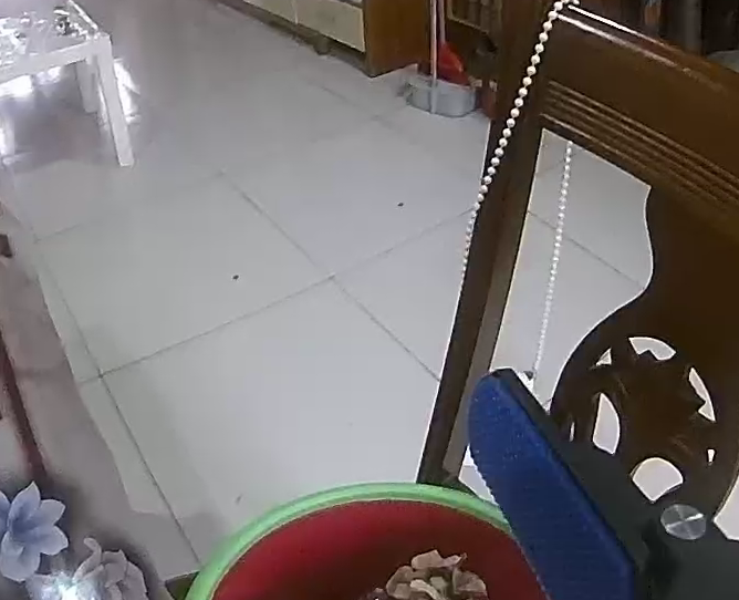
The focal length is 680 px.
- the carved wooden dining chair at pixel (734,216) range from camera (cm): 35
- lens-to-spot at pixel (459,89) distance (cm): 216
- lens-to-spot at pixel (664,288) distance (cm): 40
- depth to the spot at pixel (335,204) (cm): 185
- sensor-to-spot at pixel (185,173) distance (cm): 198
